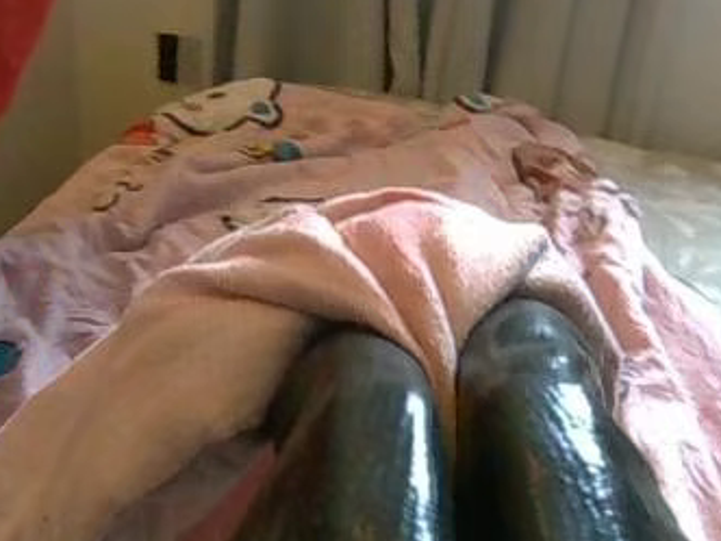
Determine whether point 628,9 or point 704,248 is closer to the camera. -> point 704,248
the depth at point 100,450? -> 3.9in
Checking: how far is point 441,248 from my camera right now? -> 3.7in
From the camera, how far is point 157,526? -> 4.3in
So how far away from us is point 348,274 in this picture? -> 3.6in
What depth would a depth sensor at the camera report for point 448,396? -> 3.2in
